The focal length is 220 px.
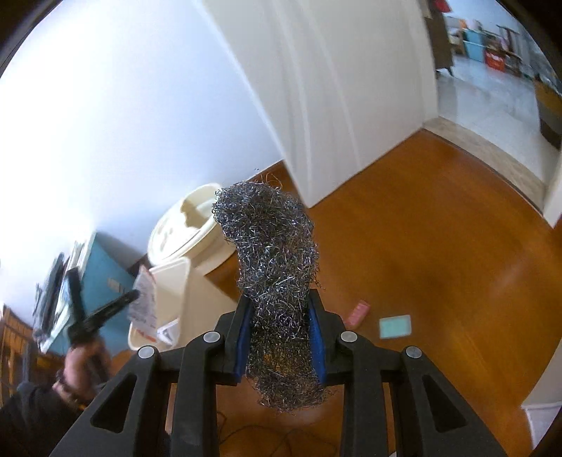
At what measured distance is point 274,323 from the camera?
10.5 cm

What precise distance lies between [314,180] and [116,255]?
1.010m

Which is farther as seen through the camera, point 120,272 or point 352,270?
point 120,272

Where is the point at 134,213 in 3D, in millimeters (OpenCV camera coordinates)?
(-639, -117, 796)

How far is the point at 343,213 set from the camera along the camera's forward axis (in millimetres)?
725

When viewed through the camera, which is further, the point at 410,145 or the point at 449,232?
the point at 410,145

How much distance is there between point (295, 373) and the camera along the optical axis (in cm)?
10.2

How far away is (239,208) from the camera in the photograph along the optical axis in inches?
4.54

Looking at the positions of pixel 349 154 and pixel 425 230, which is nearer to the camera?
pixel 425 230

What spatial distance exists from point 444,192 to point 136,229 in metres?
1.288

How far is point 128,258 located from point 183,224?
517mm

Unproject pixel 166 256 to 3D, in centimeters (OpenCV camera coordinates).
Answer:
(-37.1, 5.2, 64.4)

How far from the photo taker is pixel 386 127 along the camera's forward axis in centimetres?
72.3

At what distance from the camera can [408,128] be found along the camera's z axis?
0.784m

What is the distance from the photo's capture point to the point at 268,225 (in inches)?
4.50

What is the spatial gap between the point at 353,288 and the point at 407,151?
680 mm

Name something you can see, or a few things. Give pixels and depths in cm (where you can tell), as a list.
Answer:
- bag [144,302]
- grey steel wool wad [270,253]: 11.0 cm
- bin [183,281]

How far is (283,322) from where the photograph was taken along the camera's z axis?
0.342ft
